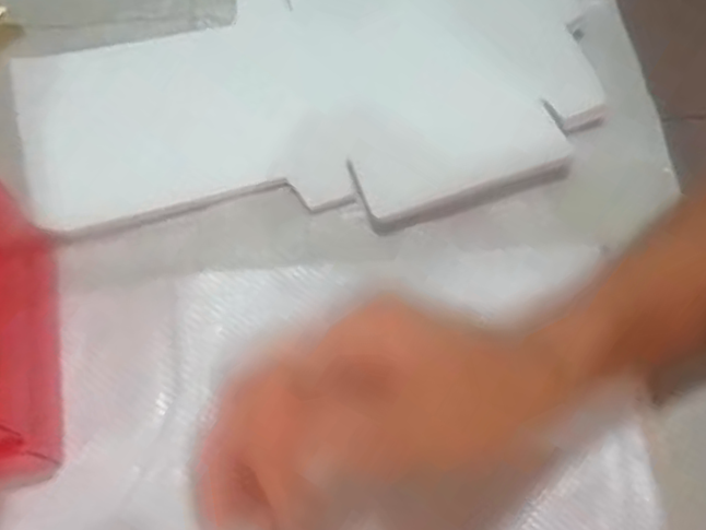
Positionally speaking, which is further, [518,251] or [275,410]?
[518,251]

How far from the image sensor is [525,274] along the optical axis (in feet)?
1.356

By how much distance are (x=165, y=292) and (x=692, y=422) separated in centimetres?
30.2

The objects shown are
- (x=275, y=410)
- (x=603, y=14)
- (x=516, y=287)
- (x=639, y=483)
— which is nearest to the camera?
(x=275, y=410)

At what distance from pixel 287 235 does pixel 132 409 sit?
0.127 metres

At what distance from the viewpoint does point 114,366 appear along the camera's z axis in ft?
1.344

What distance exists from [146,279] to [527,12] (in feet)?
1.017

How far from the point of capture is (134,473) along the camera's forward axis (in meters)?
0.384

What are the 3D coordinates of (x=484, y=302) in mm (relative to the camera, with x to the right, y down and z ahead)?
(75, 21, 412)

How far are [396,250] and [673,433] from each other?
18.7 centimetres

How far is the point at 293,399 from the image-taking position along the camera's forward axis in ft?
0.682

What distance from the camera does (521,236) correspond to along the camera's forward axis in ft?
1.371

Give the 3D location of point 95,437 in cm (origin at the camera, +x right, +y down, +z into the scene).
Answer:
(-13.3, 9.0, 39.7)

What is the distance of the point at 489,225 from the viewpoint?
1.374ft

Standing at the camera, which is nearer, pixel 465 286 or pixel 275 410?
pixel 275 410

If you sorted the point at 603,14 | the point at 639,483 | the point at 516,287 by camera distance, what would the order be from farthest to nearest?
the point at 603,14 > the point at 516,287 > the point at 639,483

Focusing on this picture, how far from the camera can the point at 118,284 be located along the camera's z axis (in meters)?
0.421

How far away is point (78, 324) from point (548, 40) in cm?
34.5

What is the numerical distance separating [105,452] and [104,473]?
11 millimetres

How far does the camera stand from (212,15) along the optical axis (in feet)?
1.685

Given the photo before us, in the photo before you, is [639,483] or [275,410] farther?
[639,483]

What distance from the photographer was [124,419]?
1.305 ft

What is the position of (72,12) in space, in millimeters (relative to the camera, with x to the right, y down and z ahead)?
(-194, -176, 528)
